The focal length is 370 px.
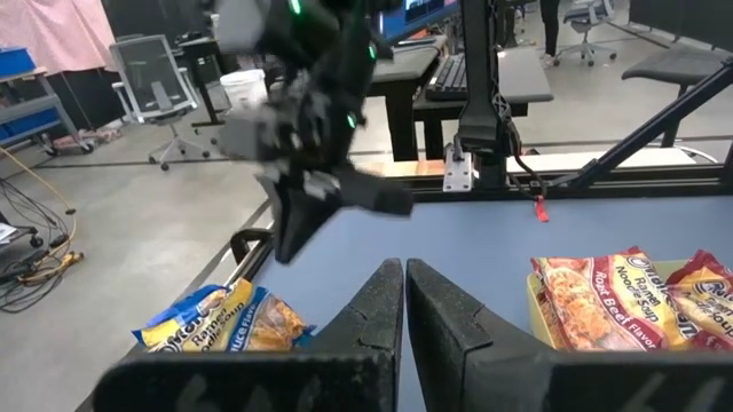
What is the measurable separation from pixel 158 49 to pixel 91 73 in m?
2.074

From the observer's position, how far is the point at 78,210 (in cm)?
309.3

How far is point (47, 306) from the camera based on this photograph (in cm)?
204.6

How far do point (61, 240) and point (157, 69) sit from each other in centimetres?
171.7

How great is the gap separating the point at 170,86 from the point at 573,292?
393.2 centimetres

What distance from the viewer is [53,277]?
2284 millimetres

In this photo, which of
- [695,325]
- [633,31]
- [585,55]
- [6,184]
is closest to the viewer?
[695,325]

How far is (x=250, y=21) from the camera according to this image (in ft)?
0.757

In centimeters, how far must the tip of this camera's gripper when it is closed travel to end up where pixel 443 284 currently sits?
2.5

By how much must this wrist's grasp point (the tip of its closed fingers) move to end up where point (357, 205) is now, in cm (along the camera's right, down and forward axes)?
(-1.9, -2.2, 16.1)

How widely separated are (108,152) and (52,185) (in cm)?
79.2

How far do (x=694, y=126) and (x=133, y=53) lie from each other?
450.1 centimetres

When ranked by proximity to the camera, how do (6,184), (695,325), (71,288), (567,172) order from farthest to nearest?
(6,184) → (71,288) → (567,172) → (695,325)

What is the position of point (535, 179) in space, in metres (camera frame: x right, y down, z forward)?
(0.291, -0.053, 0.650)

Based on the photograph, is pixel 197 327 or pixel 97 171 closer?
pixel 197 327

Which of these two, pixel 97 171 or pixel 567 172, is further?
pixel 97 171

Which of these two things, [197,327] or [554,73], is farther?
[554,73]

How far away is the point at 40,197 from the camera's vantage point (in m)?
3.397

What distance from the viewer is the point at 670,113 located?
0.525m

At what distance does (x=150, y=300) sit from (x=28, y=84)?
3.963m

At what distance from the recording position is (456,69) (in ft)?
3.578

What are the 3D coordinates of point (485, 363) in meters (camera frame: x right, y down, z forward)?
(0.016, 0.022, 0.052)

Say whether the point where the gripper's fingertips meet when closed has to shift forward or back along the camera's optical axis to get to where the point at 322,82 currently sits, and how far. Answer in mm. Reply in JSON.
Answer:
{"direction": "forward", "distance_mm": 173}

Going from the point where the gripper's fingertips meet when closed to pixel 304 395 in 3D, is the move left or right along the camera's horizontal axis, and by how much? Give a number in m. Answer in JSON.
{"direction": "left", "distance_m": 0.016}

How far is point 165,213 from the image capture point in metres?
2.787

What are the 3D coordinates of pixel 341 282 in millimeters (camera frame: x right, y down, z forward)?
(-40, 104, 531)

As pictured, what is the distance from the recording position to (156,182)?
3356mm
